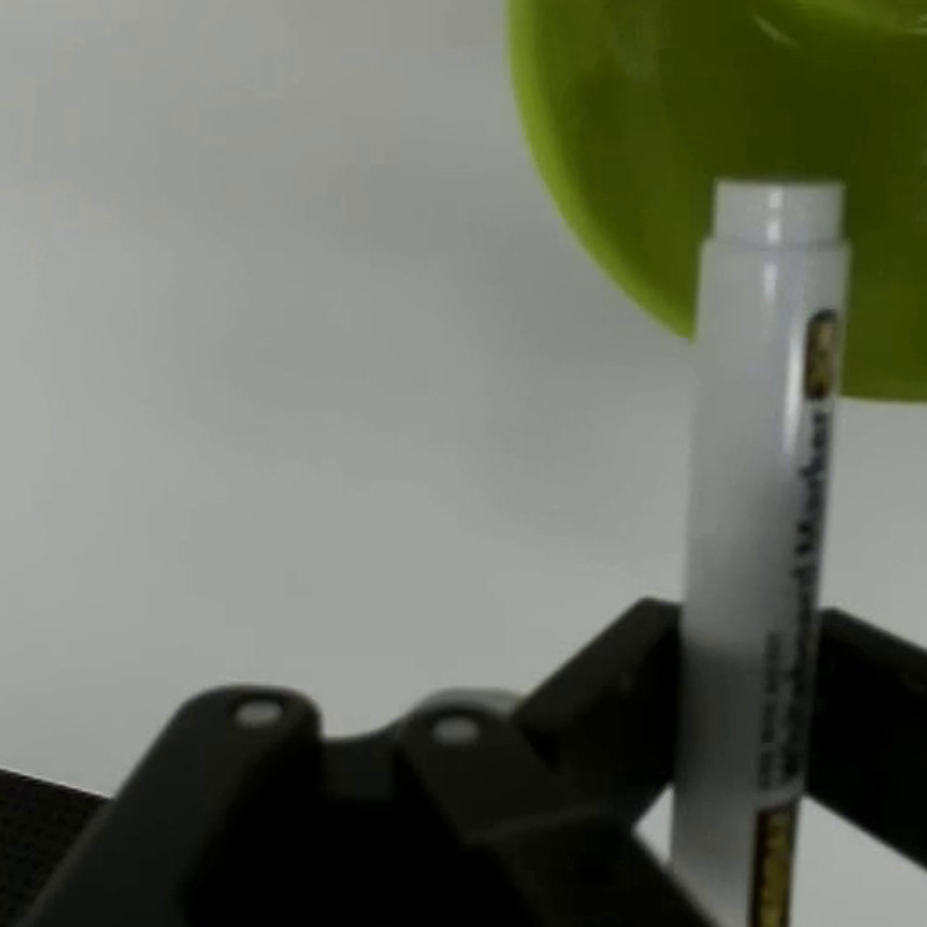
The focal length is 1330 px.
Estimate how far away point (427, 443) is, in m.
0.32
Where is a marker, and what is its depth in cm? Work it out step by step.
Location: (759, 553)
Endpoints: (685, 558), (820, 566)
Size in the image = sqrt((820 - 685)^2 + (566 - 558)^2) = 135 px
Physical size ≈ 1.4 cm
Depth = focal length * physical size / size in the image = 1330 * 1.4 / 135 = 13.8 cm
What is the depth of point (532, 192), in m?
0.27
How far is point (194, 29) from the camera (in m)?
0.26
